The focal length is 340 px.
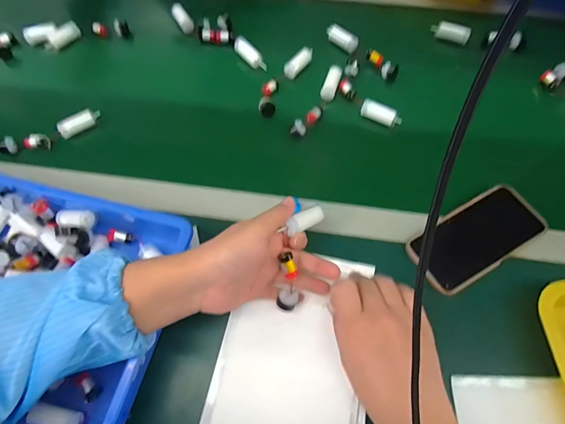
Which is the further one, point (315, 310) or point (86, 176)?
point (86, 176)

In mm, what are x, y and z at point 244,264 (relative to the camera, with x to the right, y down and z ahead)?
(-34, 46, 302)

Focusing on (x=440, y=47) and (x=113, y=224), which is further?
(x=440, y=47)

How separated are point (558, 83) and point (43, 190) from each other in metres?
0.74

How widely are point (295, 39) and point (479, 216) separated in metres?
0.60

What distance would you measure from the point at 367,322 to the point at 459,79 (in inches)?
17.77

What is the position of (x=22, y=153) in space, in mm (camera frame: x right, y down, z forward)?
(-379, -86, 499)

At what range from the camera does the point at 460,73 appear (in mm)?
556

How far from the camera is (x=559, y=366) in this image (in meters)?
0.33

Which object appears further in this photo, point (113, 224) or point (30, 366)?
point (113, 224)

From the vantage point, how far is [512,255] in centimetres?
40.7

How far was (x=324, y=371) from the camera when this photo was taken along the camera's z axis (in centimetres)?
35.2

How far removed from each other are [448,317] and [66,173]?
54.4 centimetres

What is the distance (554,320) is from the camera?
1.157ft

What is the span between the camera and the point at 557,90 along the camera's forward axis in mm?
528

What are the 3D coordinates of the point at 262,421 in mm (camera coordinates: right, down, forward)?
(-20, 210, 342)

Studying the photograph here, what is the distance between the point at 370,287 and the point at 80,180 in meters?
0.43

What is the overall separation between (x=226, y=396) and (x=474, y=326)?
28.3 centimetres

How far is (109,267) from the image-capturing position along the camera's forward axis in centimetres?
28.5

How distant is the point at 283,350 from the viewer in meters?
0.36

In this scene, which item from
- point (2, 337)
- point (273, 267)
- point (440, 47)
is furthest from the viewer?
point (440, 47)

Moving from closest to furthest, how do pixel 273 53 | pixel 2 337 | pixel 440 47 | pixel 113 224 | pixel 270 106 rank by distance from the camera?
pixel 2 337 < pixel 113 224 < pixel 270 106 < pixel 440 47 < pixel 273 53

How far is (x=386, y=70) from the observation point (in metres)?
0.53
